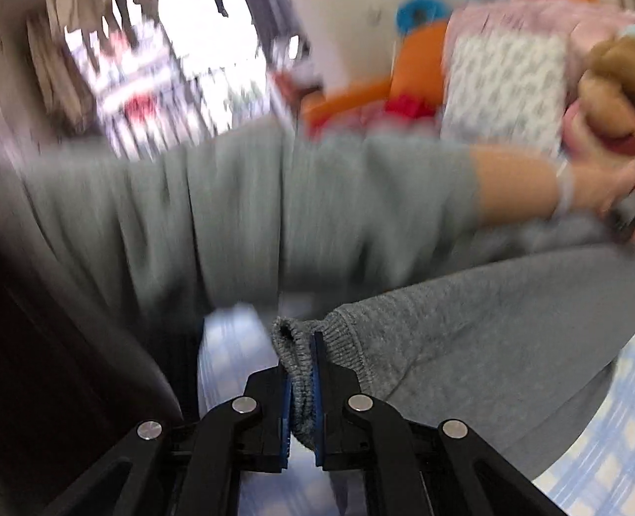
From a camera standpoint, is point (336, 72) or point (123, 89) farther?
point (123, 89)

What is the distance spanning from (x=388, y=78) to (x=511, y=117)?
0.788 metres

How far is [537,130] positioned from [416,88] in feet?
1.972

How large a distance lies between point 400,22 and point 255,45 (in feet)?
5.296

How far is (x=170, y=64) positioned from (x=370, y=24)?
1853 mm

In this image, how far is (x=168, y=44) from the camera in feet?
6.478

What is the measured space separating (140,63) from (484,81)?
9.028 feet

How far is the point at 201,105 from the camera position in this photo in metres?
2.457

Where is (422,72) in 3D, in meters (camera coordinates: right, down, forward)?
(0.424, -0.739, 1.007)

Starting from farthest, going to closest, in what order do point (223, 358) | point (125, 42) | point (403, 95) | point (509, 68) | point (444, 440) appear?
point (125, 42), point (403, 95), point (509, 68), point (223, 358), point (444, 440)

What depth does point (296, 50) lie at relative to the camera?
205.6cm

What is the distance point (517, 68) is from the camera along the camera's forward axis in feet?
1.889

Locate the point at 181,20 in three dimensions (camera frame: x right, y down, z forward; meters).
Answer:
(-1.128, -2.060, 1.832)

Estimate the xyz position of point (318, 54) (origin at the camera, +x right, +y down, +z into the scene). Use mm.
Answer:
(18, -1149, 1445)

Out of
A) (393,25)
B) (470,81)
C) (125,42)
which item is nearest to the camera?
(470,81)

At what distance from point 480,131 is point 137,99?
2816mm

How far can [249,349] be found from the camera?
1.266ft

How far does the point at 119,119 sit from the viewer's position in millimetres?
2235

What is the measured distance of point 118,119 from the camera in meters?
2.233

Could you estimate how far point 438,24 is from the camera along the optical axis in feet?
2.929

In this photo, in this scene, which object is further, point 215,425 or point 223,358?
point 223,358

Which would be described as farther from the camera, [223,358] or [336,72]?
[336,72]

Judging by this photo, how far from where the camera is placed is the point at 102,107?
208.9 cm
